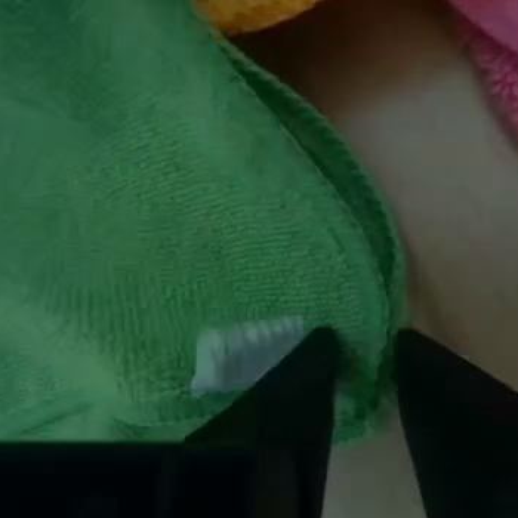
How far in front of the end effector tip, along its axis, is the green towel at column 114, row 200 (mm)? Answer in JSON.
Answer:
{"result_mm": 23}
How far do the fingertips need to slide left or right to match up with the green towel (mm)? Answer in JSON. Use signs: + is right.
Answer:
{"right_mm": -65}
